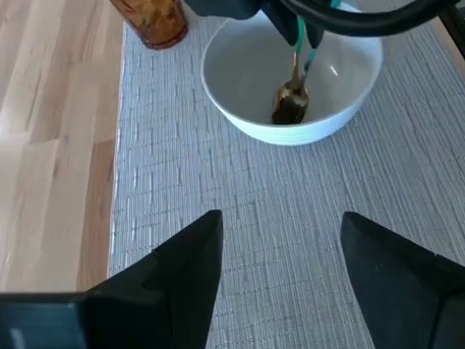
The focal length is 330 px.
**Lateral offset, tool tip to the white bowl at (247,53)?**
left 2.1 cm

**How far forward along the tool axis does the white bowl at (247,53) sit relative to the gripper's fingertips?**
24.8 cm

